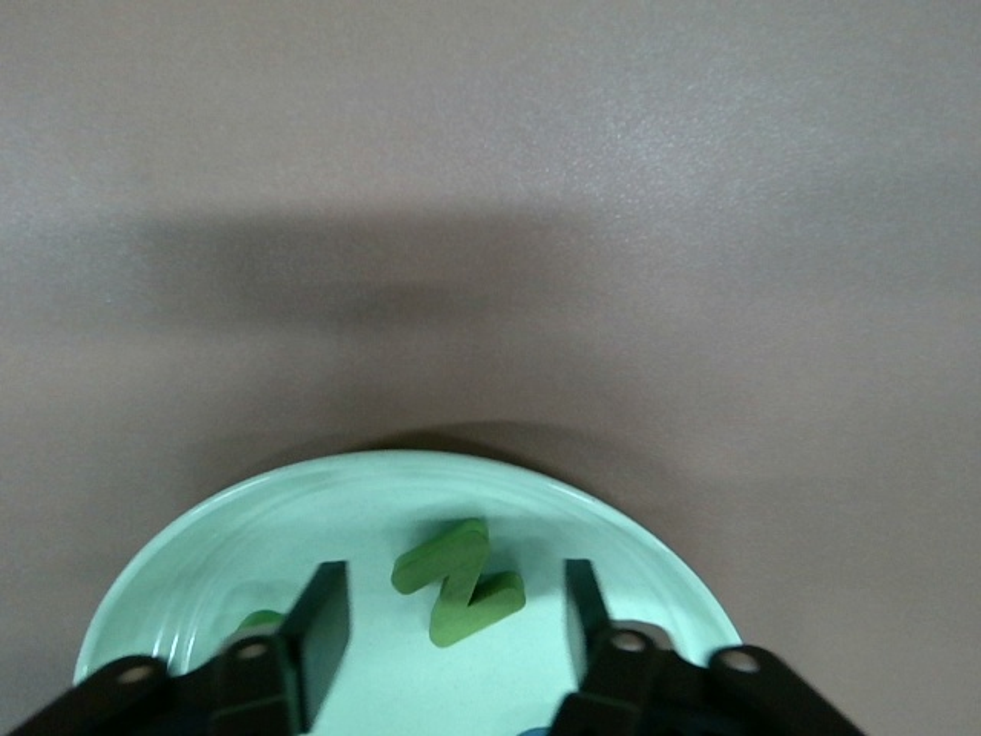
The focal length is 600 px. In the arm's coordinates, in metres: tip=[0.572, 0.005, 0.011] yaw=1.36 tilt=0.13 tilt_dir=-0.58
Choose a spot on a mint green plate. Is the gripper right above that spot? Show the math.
Mint green plate: at (239, 555)
Spot straight below the gripper: (456, 576)
Gap right in the image: about -0.063 m
Gap up in the image: about 0.005 m
Image right, in the arm's axes = (cos(yaw), sin(yaw)) = (cos(1.36), sin(1.36)) = (0.209, 0.978)
Image up, in the arm's axes = (-sin(yaw), cos(yaw)) = (-0.978, 0.209)
Move = gap right * image right + gap up * image up = -0.063 * (0.209, 0.978) + 0.005 * (-0.978, 0.209) = (-0.018, -0.061) m
New position = tip + move = (0.572, 0.005) + (-0.018, -0.061) = (0.554, -0.056) m
Distance to move = sqrt((-0.018)^2 + (-0.061)^2) = 0.064 m
Lined up (within 0.02 m)? 0.064 >= 0.02, so no
